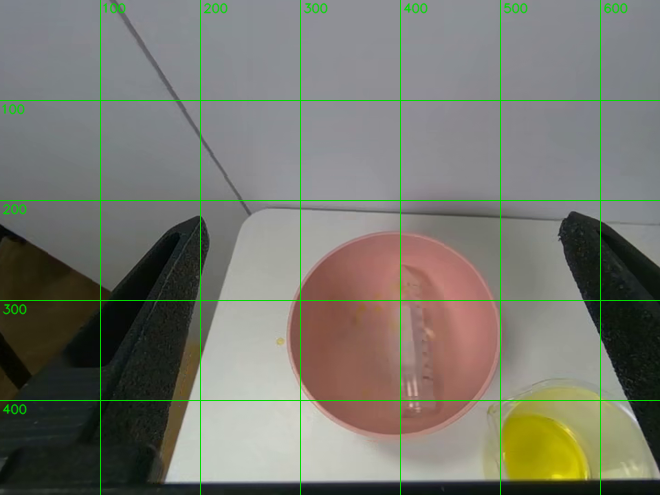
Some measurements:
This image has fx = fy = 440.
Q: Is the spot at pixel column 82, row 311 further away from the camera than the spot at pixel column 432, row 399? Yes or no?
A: yes
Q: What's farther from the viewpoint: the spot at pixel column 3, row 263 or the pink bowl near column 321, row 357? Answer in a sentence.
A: The spot at pixel column 3, row 263 is farther.
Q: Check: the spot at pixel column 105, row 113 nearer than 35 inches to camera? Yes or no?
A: yes
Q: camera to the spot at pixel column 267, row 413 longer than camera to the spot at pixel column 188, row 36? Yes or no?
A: yes
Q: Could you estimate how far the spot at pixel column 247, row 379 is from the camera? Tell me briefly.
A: 15.8 inches, roughly.
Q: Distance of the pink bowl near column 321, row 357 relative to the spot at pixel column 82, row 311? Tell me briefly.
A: Somewhere around 48.7 inches.
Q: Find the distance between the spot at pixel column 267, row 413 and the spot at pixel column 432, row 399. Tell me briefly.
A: Close to 5.7 inches.
